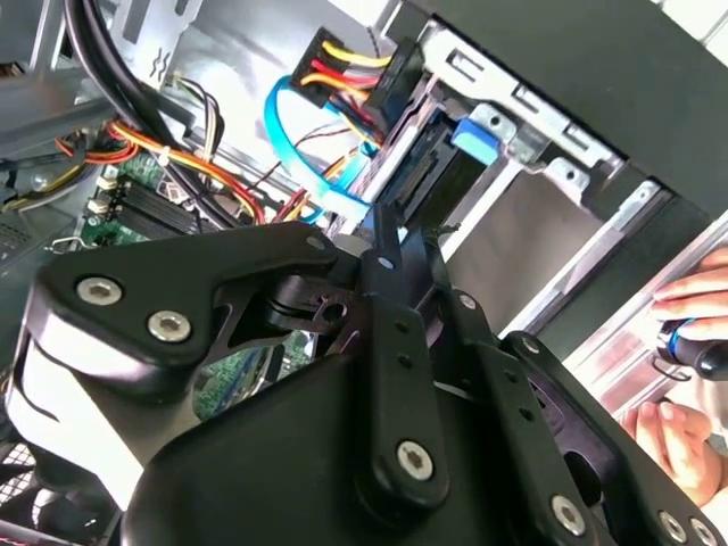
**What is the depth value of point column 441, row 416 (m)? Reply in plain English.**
The z-distance from the camera to point column 441, row 416 is 0.085 meters.

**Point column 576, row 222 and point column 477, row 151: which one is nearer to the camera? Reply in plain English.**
Comparing point column 576, row 222 and point column 477, row 151, the smaller distance from the camera belongs to point column 477, row 151.

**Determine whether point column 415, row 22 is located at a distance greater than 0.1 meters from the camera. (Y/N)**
Y

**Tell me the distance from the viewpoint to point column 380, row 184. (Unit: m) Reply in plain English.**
The distance between the lens and point column 380, row 184 is 0.181 meters.

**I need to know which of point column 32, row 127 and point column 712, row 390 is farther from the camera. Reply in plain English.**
Between point column 32, row 127 and point column 712, row 390, the greater distance from the camera belongs to point column 712, row 390.

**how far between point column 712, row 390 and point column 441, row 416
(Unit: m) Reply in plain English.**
The segment joining point column 712, row 390 and point column 441, row 416 has a length of 0.428 meters.

